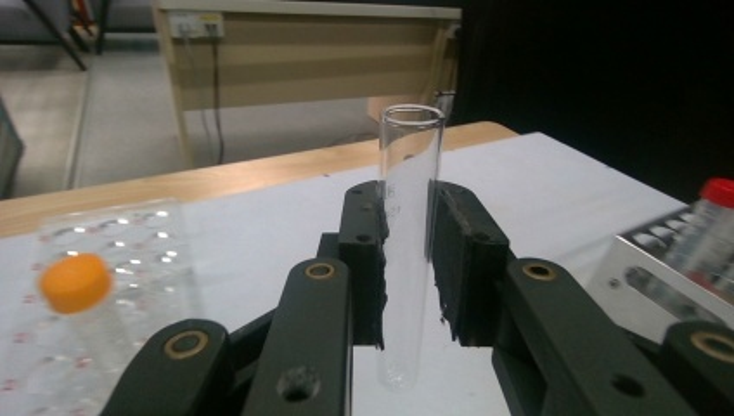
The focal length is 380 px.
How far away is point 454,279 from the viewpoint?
0.084 metres

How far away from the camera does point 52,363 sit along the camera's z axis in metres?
0.159

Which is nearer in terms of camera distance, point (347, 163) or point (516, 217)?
point (516, 217)

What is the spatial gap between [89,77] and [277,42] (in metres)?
1.997

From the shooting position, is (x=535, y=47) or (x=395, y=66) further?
(x=395, y=66)

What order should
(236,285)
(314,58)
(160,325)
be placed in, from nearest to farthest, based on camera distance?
(160,325)
(236,285)
(314,58)

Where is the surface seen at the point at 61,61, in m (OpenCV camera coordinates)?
(-2.285, -1.094, 2.791)

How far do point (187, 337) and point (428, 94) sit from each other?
1.870m

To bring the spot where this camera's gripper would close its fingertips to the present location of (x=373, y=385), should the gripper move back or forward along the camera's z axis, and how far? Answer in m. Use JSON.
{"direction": "forward", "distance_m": 0.128}

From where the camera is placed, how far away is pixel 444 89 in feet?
6.058

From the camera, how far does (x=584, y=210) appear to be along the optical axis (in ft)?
1.445

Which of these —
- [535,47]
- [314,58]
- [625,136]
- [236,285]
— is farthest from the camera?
[314,58]

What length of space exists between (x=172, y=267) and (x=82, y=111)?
2490mm

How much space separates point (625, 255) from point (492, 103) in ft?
4.321

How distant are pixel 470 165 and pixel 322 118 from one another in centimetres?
191.2

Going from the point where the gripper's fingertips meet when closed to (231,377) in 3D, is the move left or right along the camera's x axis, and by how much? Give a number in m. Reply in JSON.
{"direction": "left", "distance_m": 0.032}

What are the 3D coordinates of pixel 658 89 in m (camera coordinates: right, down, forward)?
(0.695, -0.282, 0.888)

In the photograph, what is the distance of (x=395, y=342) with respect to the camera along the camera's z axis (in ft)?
0.357

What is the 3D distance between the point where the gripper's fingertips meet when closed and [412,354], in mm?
43

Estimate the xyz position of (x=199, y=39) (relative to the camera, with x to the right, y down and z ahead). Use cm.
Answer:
(-58.3, -59.0, 130.7)

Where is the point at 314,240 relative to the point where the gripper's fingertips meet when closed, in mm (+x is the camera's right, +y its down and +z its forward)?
(-59, 28, 239)

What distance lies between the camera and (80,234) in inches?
8.79

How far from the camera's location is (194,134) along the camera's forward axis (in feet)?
5.116

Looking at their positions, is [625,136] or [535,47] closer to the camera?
[625,136]

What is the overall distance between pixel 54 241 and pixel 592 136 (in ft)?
3.961

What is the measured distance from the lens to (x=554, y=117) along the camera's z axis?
3.904 feet

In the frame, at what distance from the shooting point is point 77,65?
8.872 feet
